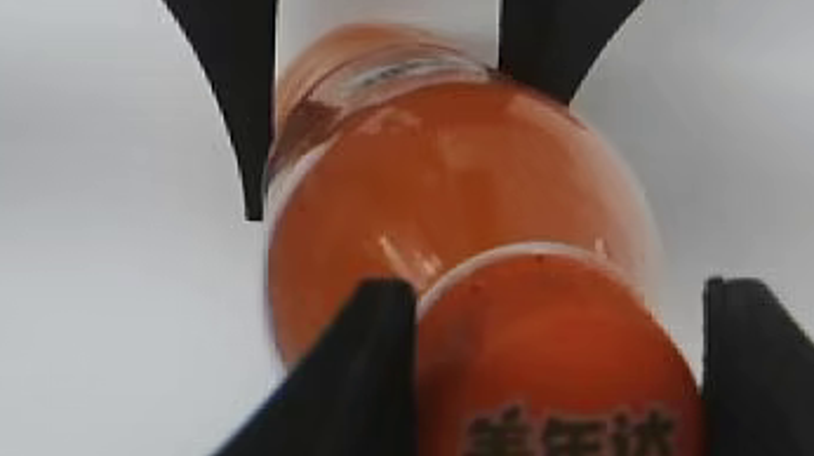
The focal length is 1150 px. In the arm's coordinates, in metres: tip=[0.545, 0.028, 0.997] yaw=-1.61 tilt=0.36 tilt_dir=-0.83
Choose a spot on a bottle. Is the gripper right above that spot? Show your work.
Bottle: at (434, 186)
Going straight down, the gripper lands at: (564, 372)
Gap right in the picture ≈ -0.008 m
Gap up in the picture ≈ 0.013 m
Picture right, in the arm's axes = (cos(yaw), sin(yaw)) = (cos(-1.61), sin(-1.61)) = (-0.039, -0.999)
Picture up, in the arm's axes = (-sin(yaw), cos(yaw)) = (0.999, -0.039)
Move = gap right · picture right + gap up · picture up = -0.008 · (-0.039, -0.999) + 0.013 · (0.999, -0.039) = (0.013, 0.007) m
New position = tip + move = (0.545, 0.028) + (0.013, 0.007) = (0.558, 0.035) m
Distance to move = √(0.013² + 0.007²) = 0.015 m
Lined up (within 0.02 m)? 0.015 < 0.02, so yes
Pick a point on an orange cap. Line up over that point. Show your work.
Orange cap: at (558, 443)
Going straight down, the gripper lands at: (564, 372)
Gap right in the picture ≈ -0.004 m
Gap up in the picture ≈ -0.001 m
Picture right, in the arm's axes = (cos(yaw), sin(yaw)) = (cos(-1.61), sin(-1.61)) = (-0.039, -0.999)
Picture up, in the arm's axes = (-sin(yaw), cos(yaw)) = (0.999, -0.039)
Move = gap right · picture right + gap up · picture up = -0.004 · (-0.039, -0.999) + (-0.001) · (0.999, -0.039) = (-0.001, 0.004) m
New position = tip + move = (0.545, 0.028) + (-0.001, 0.004) = (0.544, 0.032) m
Distance to move = √((-0.001)² + 0.004²) = 0.004 m
Already lined up (within 0.02 m)? 0.004 < 0.02, so yes
